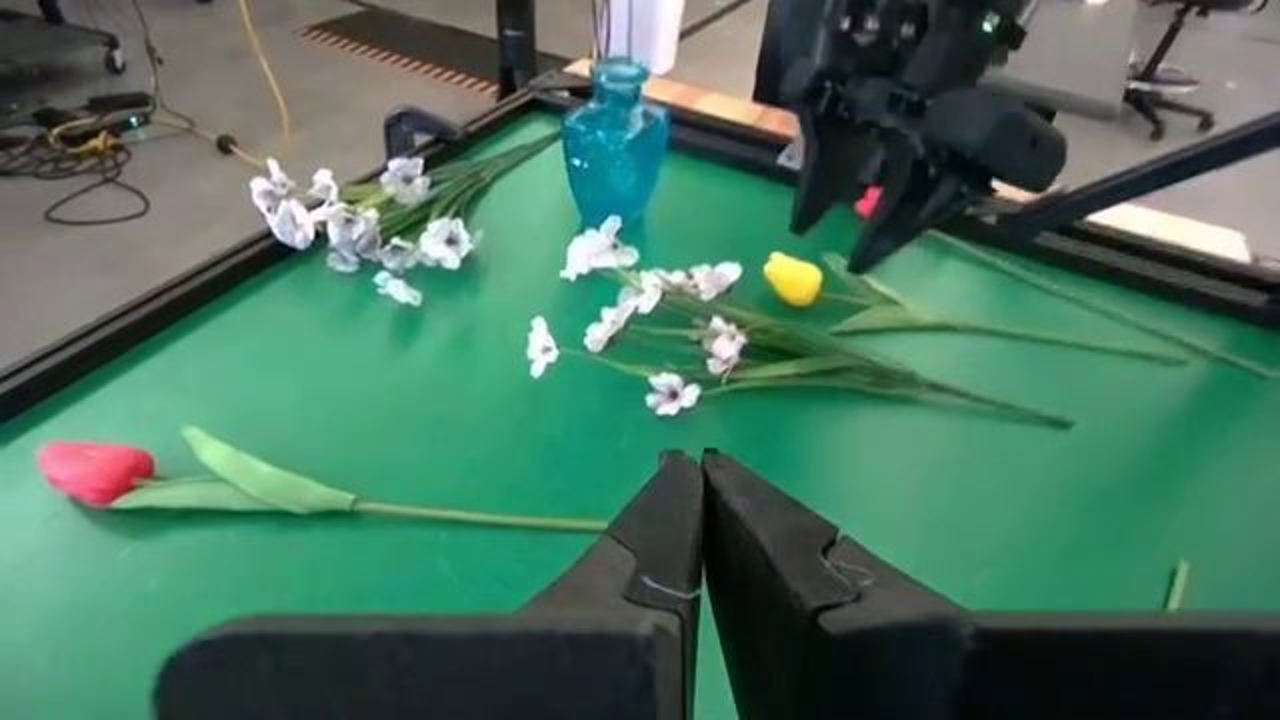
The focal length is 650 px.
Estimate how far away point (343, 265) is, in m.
0.478
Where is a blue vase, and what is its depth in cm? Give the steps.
Pixel: (621, 127)
Edge pixels: (565, 143), (667, 143)
Size in pixels = 667 − 565 = 102 px
True size ≈ 8.1 cm
Distance from the camera = focal length × true size ÷ size in pixels = 650 × 8.1 ÷ 102 = 51.6 cm
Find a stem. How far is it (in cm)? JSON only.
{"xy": [381, 509], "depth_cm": 33.7}
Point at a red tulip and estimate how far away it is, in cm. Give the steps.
Pixel: (95, 471)
Edge pixels: (95, 443), (95, 505)
Size in pixels = 505 − 443 = 62 px
True size ≈ 3.1 cm
Distance from the camera = focal length × true size ÷ size in pixels = 650 × 3.1 ÷ 62 = 32.5 cm
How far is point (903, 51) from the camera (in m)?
0.320
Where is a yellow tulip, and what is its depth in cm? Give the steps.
Pixel: (793, 277)
Edge pixels: (764, 271), (819, 290)
Size in pixels = √((819 − 764)² + (290 − 271)²) = 58 px
True size ≈ 4.2 cm
Distance from the camera = focal length × true size ÷ size in pixels = 650 × 4.2 ÷ 58 = 47.1 cm
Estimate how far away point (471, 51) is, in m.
3.005
